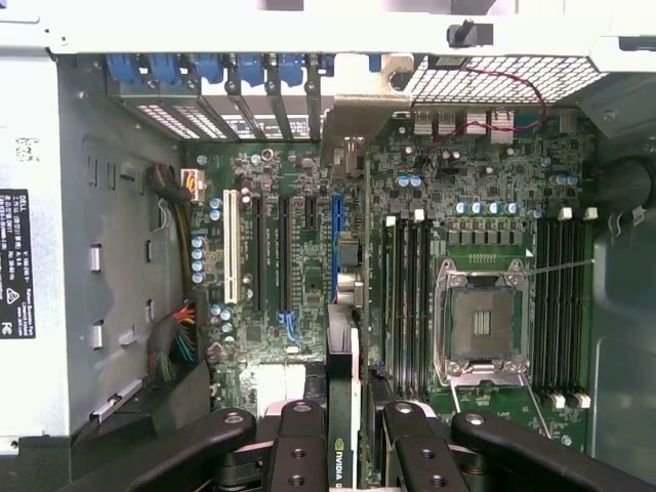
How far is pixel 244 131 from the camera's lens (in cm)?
28.4

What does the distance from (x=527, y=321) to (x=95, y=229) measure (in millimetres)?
311

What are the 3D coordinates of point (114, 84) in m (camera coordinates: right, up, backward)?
(-0.108, 0.085, -0.203)

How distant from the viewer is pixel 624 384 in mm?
293

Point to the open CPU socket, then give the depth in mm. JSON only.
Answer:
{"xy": [483, 323], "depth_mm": 323}

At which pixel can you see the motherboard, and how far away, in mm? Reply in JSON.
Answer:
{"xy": [298, 268], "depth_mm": 320}

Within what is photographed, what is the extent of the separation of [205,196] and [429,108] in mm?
181

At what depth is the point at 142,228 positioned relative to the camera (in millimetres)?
253

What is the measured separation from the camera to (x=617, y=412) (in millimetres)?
300

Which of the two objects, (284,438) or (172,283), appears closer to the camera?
(284,438)

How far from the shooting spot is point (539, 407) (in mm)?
326

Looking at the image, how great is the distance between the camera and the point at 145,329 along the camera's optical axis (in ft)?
0.829

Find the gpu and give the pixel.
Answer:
[343, 456]

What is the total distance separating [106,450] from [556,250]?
32.8 centimetres

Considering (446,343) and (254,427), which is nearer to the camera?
(254,427)

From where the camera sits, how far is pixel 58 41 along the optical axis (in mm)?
163

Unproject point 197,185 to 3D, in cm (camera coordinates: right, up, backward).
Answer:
(-9.5, 4.8, -29.5)

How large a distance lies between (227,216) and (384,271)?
0.129 metres

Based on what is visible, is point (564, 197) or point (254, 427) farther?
point (564, 197)

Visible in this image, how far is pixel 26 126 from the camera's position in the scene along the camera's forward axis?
0.553ft
